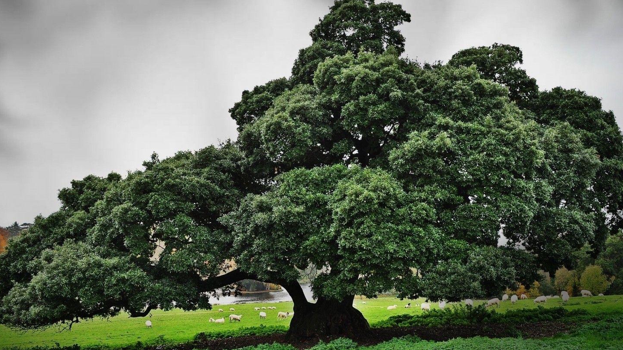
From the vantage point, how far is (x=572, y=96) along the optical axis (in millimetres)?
21576

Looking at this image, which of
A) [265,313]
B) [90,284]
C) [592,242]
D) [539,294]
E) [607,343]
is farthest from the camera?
[539,294]

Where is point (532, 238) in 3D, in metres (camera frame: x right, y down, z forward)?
(10.22, 2.91, 18.85)

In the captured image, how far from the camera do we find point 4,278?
22.0m

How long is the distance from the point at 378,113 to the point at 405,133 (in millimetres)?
2387

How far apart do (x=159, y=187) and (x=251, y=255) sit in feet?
16.6

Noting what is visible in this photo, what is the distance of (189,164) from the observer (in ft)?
67.9

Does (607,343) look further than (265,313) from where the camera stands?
No

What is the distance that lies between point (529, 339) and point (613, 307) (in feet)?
46.7

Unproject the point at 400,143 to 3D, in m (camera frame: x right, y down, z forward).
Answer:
(3.99, -1.41, 18.48)

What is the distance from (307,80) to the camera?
23327 millimetres

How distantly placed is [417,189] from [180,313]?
140ft

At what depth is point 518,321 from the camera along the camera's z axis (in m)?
22.6

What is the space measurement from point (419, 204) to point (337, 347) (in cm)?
625

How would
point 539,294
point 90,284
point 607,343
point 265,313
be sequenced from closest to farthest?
1. point 607,343
2. point 90,284
3. point 265,313
4. point 539,294

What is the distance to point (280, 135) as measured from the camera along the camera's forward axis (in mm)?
18810

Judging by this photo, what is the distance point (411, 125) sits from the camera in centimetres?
1839

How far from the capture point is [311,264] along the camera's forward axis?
18.8m

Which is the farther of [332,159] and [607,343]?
[332,159]

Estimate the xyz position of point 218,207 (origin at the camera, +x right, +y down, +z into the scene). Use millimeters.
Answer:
(-4300, 1486, 20012)

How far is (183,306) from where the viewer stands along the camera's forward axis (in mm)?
18742

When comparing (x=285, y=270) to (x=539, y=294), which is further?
(x=539, y=294)

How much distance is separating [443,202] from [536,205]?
3.53 meters
